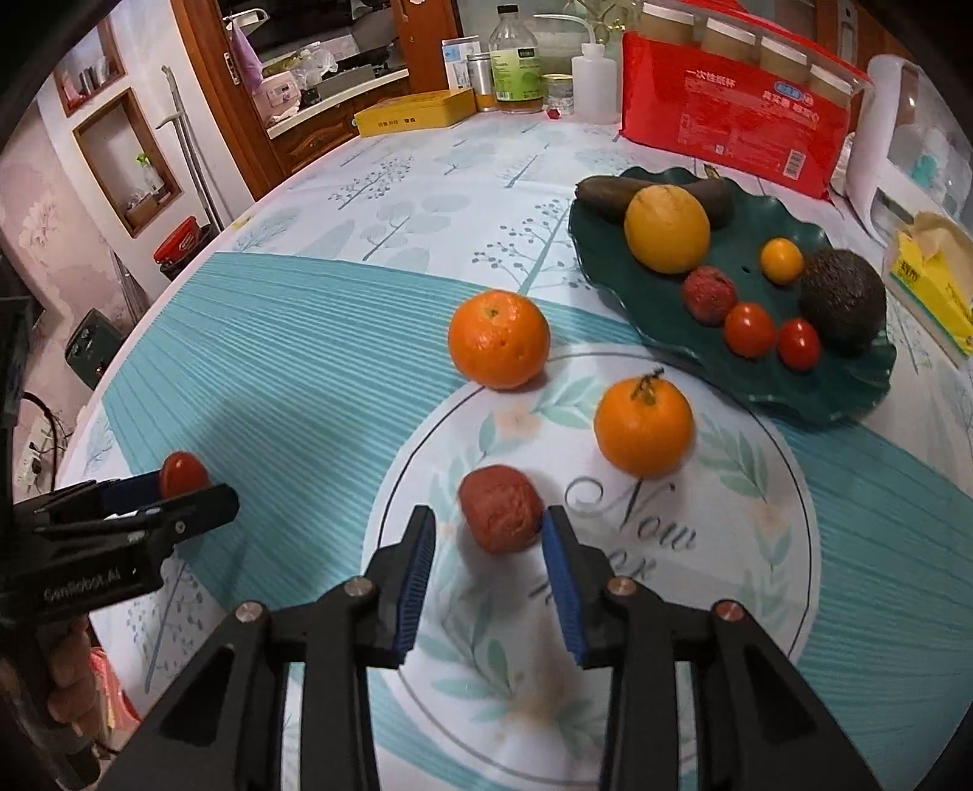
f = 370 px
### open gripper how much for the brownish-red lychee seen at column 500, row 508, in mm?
26 millimeters, roughly.

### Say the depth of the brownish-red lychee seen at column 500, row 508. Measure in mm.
Around 120 millimeters.

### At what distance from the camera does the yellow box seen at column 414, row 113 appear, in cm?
It's about 40.6 centimeters away.

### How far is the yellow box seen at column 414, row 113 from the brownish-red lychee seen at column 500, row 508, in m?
It's about 0.572 meters.

